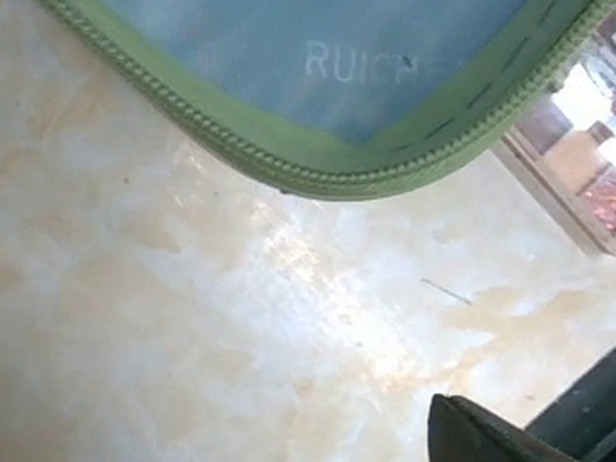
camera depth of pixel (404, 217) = 280 millimetres.
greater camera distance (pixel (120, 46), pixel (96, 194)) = Pixel (96, 194).
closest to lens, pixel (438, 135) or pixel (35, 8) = Pixel (438, 135).
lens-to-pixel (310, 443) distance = 286 millimetres.
